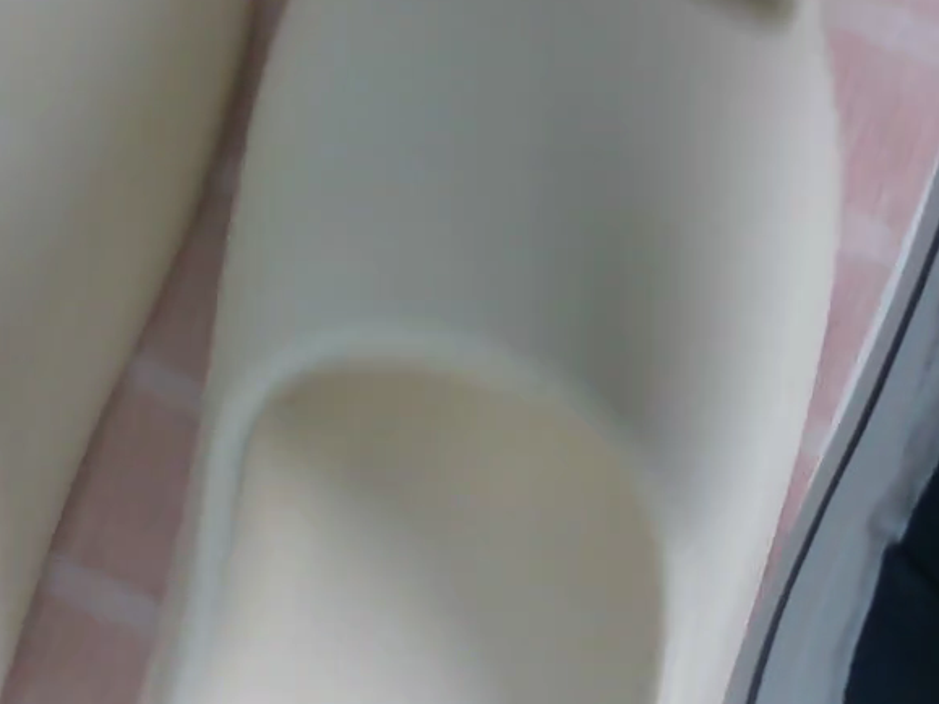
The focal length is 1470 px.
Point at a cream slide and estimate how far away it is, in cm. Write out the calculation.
Location: (527, 274)
Endpoints: (220, 305), (800, 423)
Span in the image = √((800 - 220)² + (423 - 305)²) = 592 px
Real span ≈ 9.5 cm
Depth = focal length × real span / span in the image = 1470 × 9.5 / 592 = 23.6 cm
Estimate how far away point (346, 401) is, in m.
0.26
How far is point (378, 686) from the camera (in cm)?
26.6
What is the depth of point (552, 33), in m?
0.24
